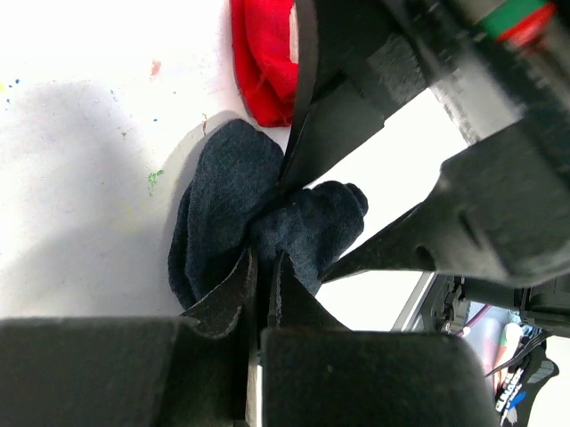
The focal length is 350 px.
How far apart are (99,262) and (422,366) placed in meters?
0.11

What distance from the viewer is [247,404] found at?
71 mm

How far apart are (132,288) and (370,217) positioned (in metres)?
0.18

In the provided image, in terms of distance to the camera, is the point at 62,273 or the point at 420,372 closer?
the point at 420,372

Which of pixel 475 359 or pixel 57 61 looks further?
pixel 57 61

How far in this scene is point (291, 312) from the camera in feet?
0.27

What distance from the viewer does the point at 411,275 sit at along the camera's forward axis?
1.056 feet

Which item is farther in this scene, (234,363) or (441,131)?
(441,131)

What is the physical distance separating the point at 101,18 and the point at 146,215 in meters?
0.07

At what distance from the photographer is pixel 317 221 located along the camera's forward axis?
14.7 cm

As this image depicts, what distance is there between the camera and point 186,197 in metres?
0.14

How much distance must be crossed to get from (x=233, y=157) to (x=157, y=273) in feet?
0.18

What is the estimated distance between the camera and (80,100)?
10.7 centimetres

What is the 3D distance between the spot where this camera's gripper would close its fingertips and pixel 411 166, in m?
0.20

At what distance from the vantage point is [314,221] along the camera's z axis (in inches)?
5.79

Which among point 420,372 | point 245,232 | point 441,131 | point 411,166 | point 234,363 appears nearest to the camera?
point 420,372

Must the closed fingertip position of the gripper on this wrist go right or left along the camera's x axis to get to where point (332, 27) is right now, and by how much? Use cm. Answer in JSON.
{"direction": "right", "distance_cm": 1.9}

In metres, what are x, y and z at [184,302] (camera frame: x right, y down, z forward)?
(-0.039, 0.034, 0.136)

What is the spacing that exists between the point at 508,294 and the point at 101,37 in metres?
0.41

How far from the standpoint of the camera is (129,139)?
0.12 metres

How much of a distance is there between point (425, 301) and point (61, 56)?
34.8 centimetres

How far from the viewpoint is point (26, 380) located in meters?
0.03

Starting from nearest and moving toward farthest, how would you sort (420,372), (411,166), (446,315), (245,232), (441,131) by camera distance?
(420,372) < (245,232) < (411,166) < (441,131) < (446,315)

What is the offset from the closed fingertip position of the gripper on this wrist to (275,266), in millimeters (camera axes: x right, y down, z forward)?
(3, 0, -30)

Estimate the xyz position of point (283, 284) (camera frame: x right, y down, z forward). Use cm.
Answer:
(0.0, 2.0, 10.1)

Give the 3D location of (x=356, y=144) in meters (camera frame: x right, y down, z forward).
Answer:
(0.033, -0.033, 0.159)

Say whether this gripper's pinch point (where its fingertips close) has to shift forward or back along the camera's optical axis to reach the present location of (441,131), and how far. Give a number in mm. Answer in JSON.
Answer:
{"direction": "forward", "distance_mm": 200}
